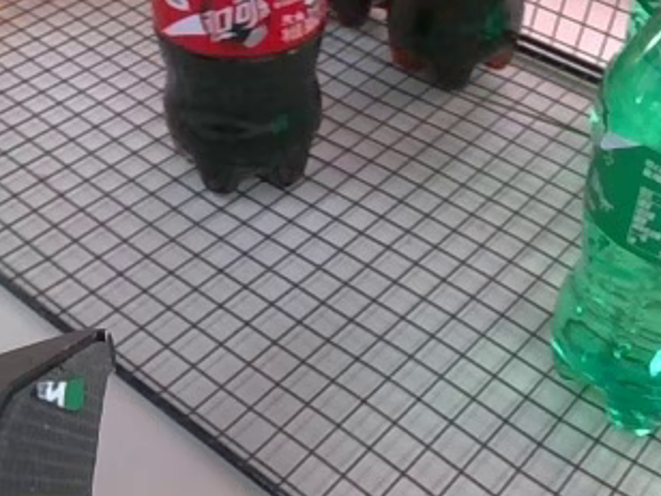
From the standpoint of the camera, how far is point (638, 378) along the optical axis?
25.2cm

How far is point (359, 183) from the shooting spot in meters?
0.358

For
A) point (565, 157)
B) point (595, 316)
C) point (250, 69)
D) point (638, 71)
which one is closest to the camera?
point (638, 71)

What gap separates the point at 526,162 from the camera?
37.2cm

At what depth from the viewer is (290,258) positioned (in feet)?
1.066

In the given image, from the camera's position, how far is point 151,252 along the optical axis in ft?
1.061

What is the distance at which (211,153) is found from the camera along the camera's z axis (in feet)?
1.057

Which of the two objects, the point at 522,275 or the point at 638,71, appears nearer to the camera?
the point at 638,71

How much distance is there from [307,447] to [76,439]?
0.595 ft

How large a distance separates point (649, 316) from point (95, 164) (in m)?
0.232

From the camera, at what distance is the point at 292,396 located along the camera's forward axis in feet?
0.909

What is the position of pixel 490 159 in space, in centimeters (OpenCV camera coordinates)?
(7.0, -3.8, 37.2)

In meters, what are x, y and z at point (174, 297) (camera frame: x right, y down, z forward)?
(-0.057, 0.018, 0.308)

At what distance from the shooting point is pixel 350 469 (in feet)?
0.845

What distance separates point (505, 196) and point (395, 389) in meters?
0.114

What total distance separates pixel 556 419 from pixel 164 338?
13.6 centimetres

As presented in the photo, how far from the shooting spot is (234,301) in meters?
0.308

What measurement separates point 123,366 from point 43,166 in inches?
4.61

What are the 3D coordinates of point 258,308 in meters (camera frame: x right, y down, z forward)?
(-0.026, 0.022, 0.305)

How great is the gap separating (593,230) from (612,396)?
0.202ft

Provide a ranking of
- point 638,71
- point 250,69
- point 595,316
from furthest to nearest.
point 250,69 > point 595,316 > point 638,71

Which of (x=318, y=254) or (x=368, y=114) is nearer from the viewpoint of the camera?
(x=318, y=254)

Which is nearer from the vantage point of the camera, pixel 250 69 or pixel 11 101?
pixel 250 69
